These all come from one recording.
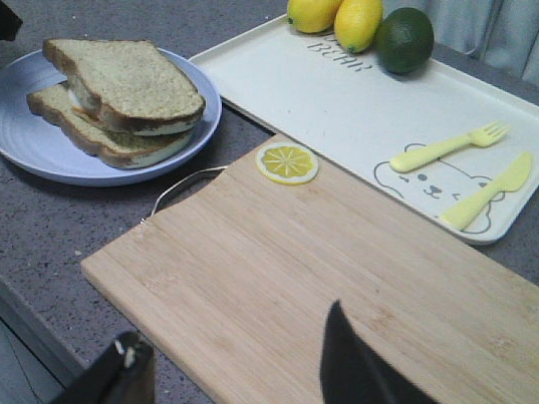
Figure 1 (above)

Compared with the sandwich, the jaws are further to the right in the image.
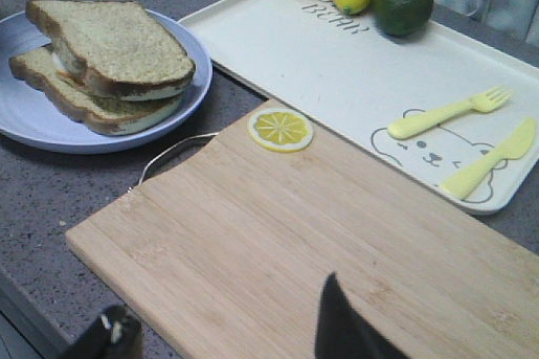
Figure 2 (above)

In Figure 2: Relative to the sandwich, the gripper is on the right.
